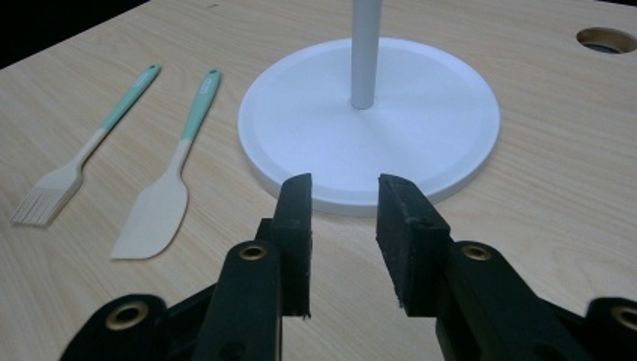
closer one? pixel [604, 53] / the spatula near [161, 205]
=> the spatula near [161, 205]
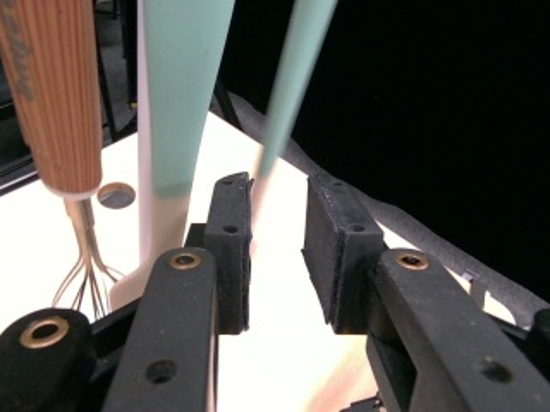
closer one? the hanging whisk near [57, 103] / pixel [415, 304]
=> pixel [415, 304]
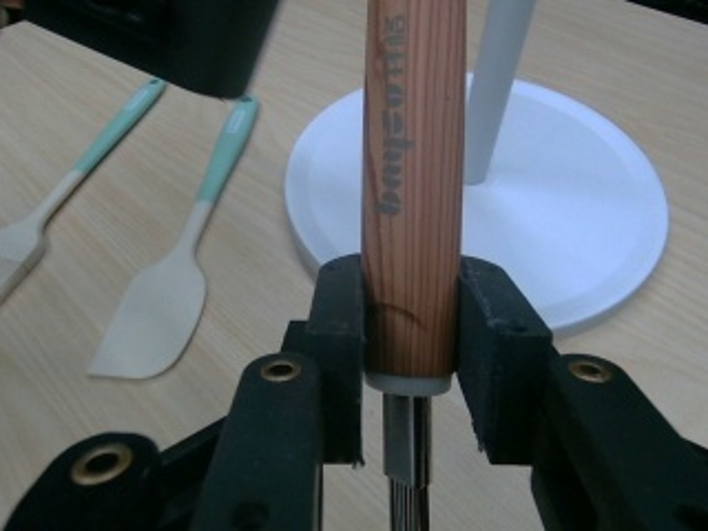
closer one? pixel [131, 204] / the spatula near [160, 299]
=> the spatula near [160, 299]
